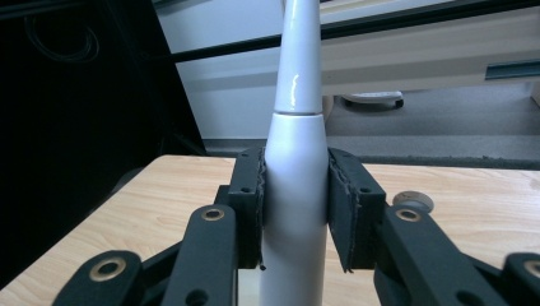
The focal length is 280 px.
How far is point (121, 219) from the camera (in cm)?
49.4
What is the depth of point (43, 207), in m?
1.085
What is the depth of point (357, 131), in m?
1.629
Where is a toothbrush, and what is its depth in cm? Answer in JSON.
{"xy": [297, 149], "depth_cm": 8.9}
